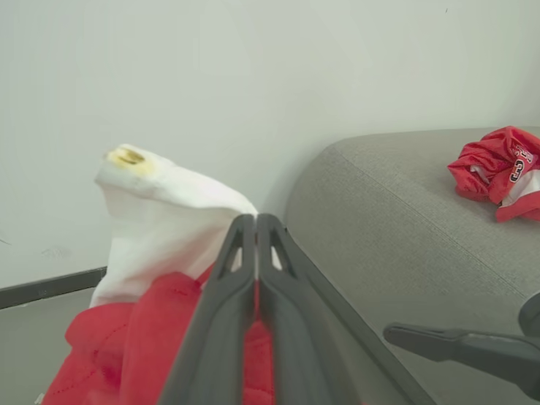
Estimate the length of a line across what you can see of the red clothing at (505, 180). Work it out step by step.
Real size ≈ 12.6 cm
Opposite edges: (497, 130), (512, 218)
Size in the image = √((512 - 497)² + (218 - 130)²) = 89 px
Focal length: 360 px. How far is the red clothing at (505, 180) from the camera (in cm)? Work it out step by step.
Distance from the camera = focal length · real size / size in the image = 360 · 12.6 / 89 = 51.0 cm
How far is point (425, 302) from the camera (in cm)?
50.8
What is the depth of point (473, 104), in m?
0.955
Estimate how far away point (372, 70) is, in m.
0.707
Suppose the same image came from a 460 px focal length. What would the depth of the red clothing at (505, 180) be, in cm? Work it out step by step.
Distance from the camera = focal length · real size / size in the image = 460 · 12.6 / 89 = 65.1 cm
